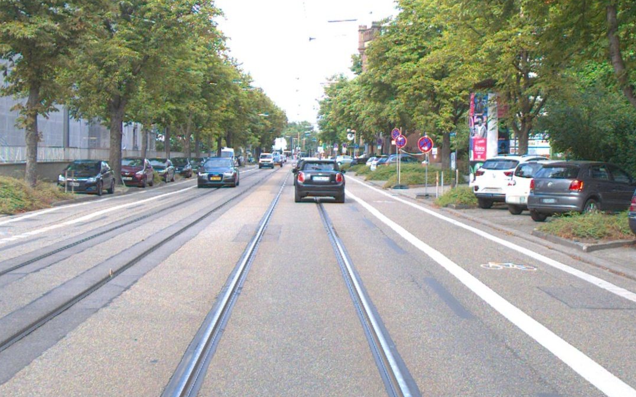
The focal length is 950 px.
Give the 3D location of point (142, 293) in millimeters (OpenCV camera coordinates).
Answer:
(-1955, 1001, 10648)

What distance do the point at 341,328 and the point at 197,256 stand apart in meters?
6.22

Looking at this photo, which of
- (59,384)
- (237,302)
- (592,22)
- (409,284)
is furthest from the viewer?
(592,22)

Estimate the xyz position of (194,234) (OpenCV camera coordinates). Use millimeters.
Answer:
(-2381, 673, 18396)

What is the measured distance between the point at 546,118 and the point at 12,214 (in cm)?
2403

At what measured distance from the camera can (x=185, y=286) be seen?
11.1 m

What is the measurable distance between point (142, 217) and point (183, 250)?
901cm

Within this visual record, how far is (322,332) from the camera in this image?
27.1 ft

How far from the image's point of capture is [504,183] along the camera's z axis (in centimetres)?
2874

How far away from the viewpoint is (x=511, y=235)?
19.7 metres

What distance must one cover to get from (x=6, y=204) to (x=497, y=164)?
1468 cm

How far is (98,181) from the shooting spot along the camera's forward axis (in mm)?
38314

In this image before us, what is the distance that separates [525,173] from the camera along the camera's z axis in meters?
26.5

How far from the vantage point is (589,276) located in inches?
506

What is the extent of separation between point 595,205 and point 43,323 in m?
16.6

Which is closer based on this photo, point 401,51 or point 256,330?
point 256,330

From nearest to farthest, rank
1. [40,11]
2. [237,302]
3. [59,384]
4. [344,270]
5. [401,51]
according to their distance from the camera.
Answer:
1. [59,384]
2. [237,302]
3. [344,270]
4. [40,11]
5. [401,51]

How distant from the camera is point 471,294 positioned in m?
10.8

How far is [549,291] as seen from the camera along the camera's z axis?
37.2 feet

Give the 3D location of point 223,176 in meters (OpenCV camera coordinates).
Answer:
(-4.65, -1.02, 46.85)

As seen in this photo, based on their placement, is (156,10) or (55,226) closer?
(55,226)

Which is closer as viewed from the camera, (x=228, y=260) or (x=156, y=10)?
(x=228, y=260)

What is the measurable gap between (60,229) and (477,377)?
49.7 ft
